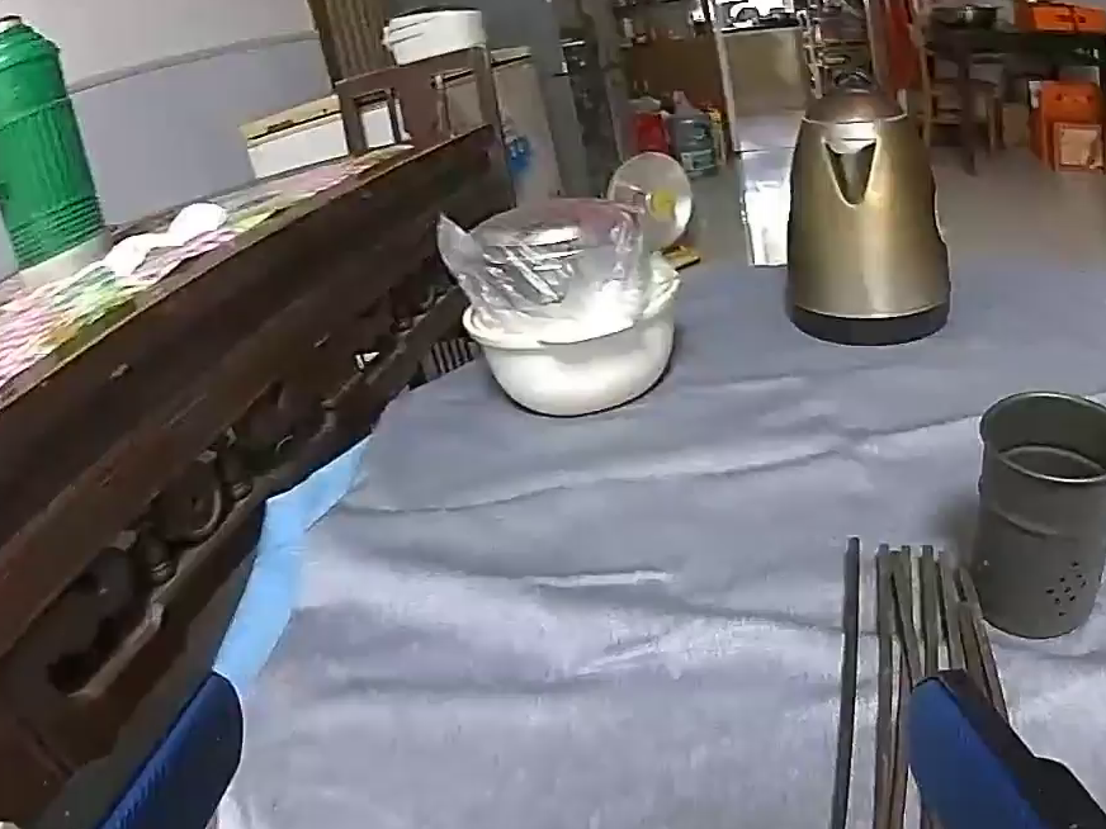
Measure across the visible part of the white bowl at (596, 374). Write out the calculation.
Physical size ≈ 15.6 cm
Edge pixels: (490, 370), (674, 326)
Size in pixels = sqrt((674 - 490)^2 + (370 - 326)^2) = 189 px
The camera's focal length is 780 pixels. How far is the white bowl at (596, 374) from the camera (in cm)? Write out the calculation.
Depth = focal length * physical size / size in pixels = 780 * 15.6 / 189 = 64.4 cm
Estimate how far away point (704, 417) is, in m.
0.597
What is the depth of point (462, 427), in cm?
65.9
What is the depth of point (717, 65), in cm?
420.7
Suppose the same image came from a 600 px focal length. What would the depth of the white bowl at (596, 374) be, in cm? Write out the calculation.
Depth = focal length * physical size / size in pixels = 600 * 15.6 / 189 = 49.5 cm
